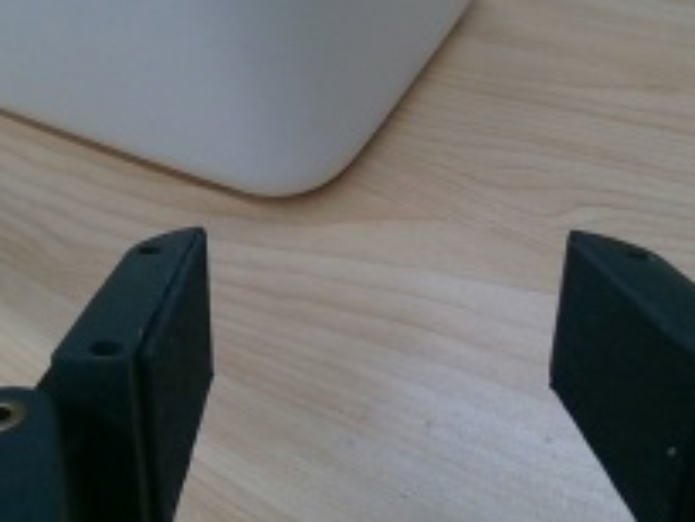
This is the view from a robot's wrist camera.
Q: Okay, how far behind the surface at <679, 489> does the surface at <96, 79> sit?
[A] 174 mm
[B] 270 mm
A: [A]
Q: Please give distance of the surface at <252, 167> from the surface at <28, 283>.
[A] 43 mm
[B] 203 mm
[C] 442 mm
[D] 93 mm
A: [D]
Q: Which is nearer to the camera, would you say: the surface at <574, 388> or the surface at <357, 123>?
[A] the surface at <574, 388>
[B] the surface at <357, 123>
A: [A]
Q: The surface at <252, 167>: more than 400 mm from the lens or not?
[A] Yes
[B] No
A: [B]
Q: Range to the surface at <28, 283>?
[A] 712 mm
[B] 265 mm
[C] 1168 mm
[D] 434 mm
A: [B]
